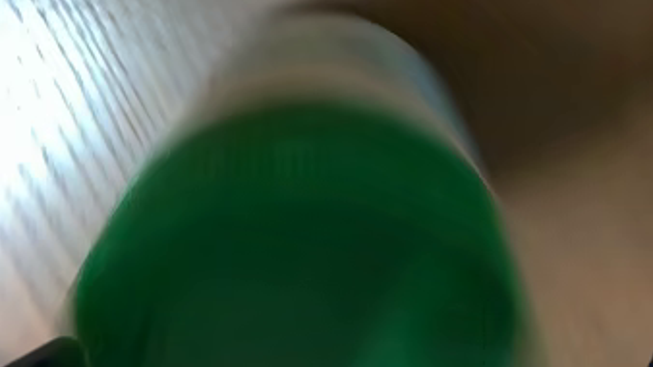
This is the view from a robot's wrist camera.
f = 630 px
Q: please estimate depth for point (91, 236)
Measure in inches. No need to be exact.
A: Roughly 8 in.
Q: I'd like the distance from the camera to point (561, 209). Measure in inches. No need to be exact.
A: Roughly 7 in.
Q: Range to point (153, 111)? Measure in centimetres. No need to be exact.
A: Roughly 18 cm.
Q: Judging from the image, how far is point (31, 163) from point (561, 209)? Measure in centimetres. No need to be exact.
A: Roughly 16 cm.
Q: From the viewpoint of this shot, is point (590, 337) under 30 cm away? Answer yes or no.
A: Yes.
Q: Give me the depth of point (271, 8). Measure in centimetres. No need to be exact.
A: Roughly 16 cm.
